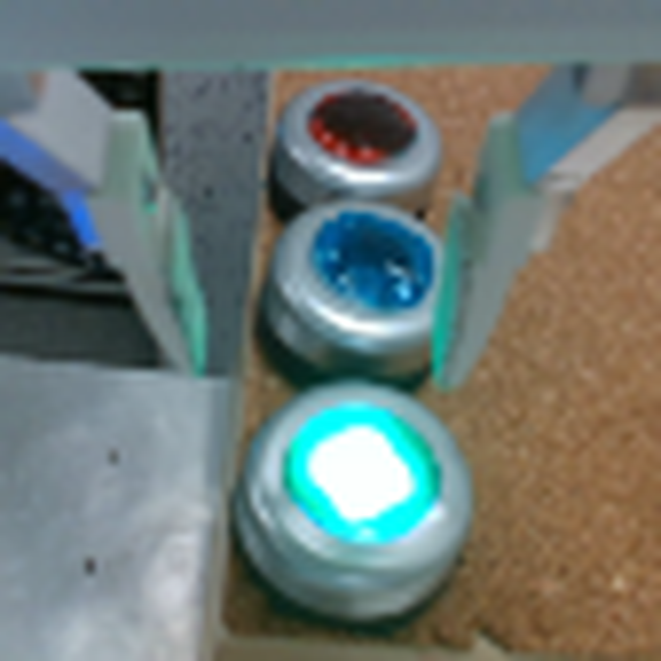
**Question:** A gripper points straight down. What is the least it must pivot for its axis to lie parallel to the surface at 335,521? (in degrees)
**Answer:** 81

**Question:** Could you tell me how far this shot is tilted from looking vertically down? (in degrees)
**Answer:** 40

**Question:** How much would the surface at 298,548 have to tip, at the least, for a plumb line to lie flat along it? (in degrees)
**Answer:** 53

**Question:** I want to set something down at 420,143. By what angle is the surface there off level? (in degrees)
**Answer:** 12

